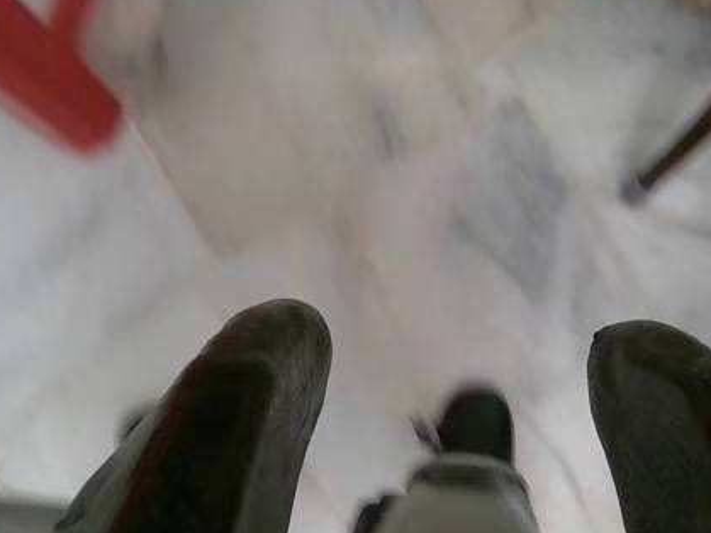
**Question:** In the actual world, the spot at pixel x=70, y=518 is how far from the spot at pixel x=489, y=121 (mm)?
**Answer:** Around 641 millimetres.

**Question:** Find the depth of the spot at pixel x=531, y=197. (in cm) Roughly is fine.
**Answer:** Around 65 centimetres.

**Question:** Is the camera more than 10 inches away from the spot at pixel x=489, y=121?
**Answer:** Yep.

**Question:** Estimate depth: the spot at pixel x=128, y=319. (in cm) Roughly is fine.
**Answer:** Around 67 centimetres.

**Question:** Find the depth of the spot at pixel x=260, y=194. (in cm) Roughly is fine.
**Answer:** Around 67 centimetres.

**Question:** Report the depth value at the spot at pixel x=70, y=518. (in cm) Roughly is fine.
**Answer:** Around 6 centimetres.

